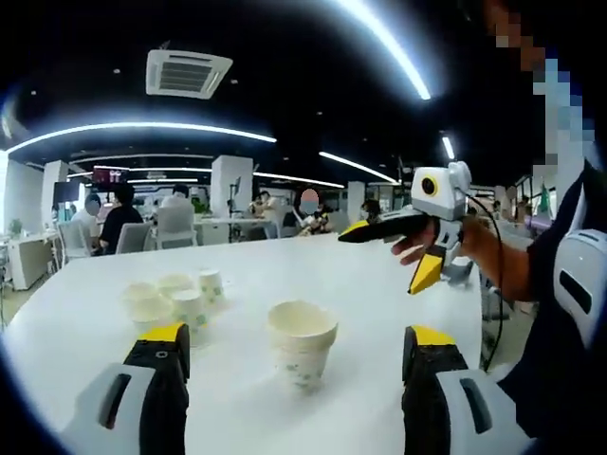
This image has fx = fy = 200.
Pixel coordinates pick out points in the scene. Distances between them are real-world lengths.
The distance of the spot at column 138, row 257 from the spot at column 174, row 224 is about 62 in.
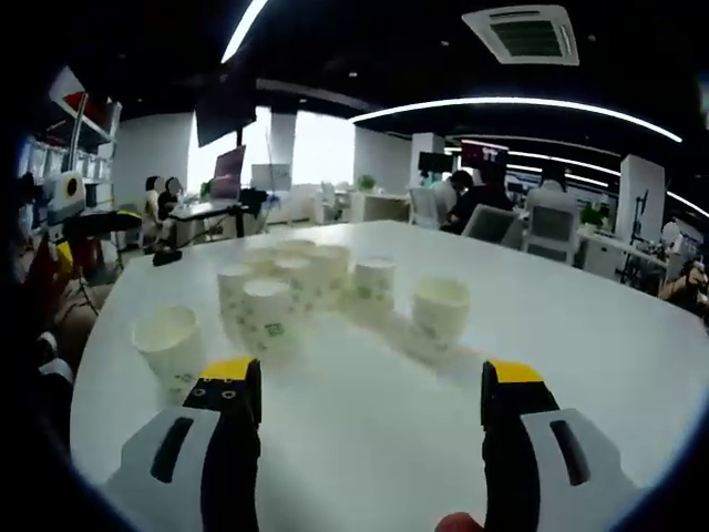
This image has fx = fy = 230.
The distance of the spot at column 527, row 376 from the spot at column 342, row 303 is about 12 in.
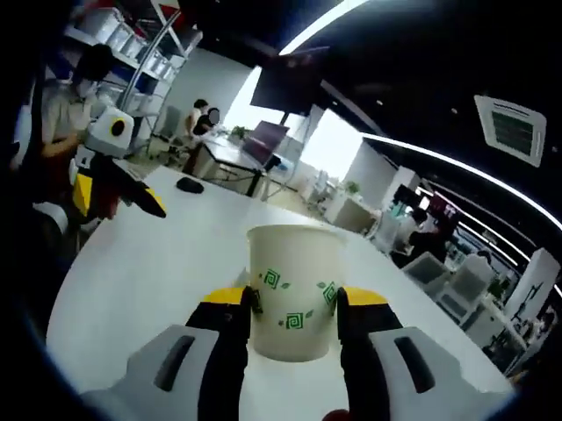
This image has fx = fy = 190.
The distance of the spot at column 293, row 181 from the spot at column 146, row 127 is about 159 in.
